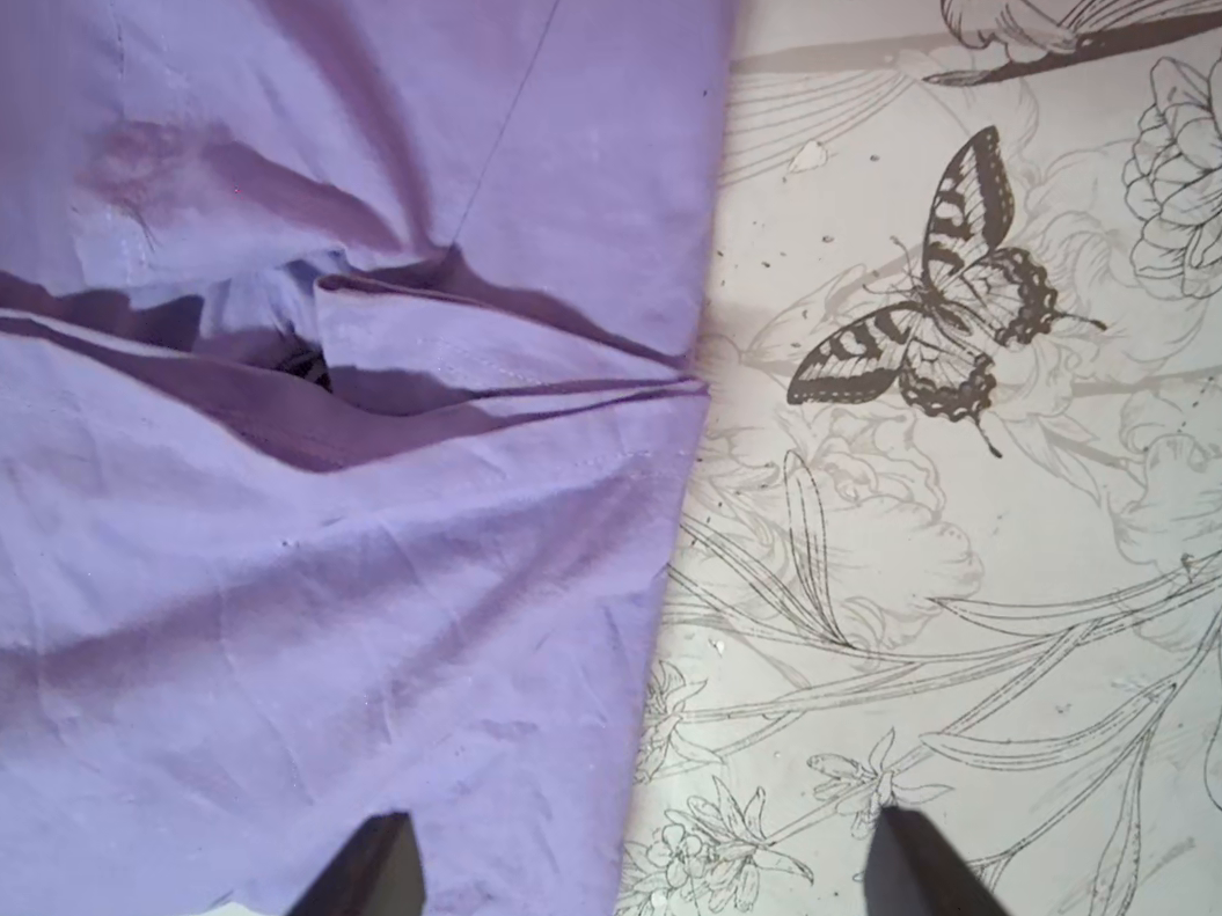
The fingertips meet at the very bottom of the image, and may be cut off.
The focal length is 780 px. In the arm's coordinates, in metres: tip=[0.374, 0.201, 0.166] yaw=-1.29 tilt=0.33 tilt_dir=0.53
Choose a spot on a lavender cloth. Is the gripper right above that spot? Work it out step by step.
Lavender cloth: at (301, 8)
Where the gripper would land: (688, 514)
Gap right in the image: about -0.110 m
Gap up in the image: about 0.138 m
Image right, in the arm's axes = (cos(yaw), sin(yaw)) = (cos(-1.29), sin(-1.29)) = (0.277, -0.961)
Image up, in the arm's axes = (-sin(yaw), cos(yaw)) = (0.961, 0.277)
Move = gap right * image right + gap up * image up = -0.110 * (0.277, -0.961) + 0.138 * (0.961, 0.277) = (0.102, 0.144) m
Goal = tip + move = (0.374, 0.201) + (0.102, 0.144) = (0.476, 0.345) m
Distance to move = sqrt(0.102^2 + 0.144^2) = 0.176 m
Lined up (within 0.02 m)? 0.176 >= 0.02, so no
